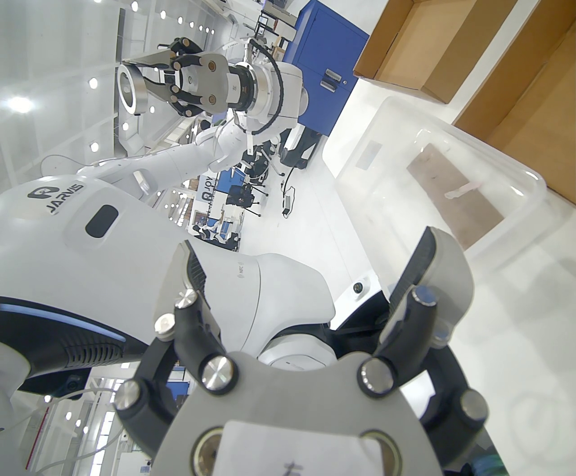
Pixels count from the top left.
The surface at (286, 158) sits 254 cm from the camera.
Between the surface at (150, 136) and the surface at (81, 88), the greater distance from the camera belongs to the surface at (150, 136).
Judging by eye, the surface at (475, 346) is 25 cm from the camera.
The distance of the surface at (286, 158) from the surface at (150, 136) is about 494 cm.
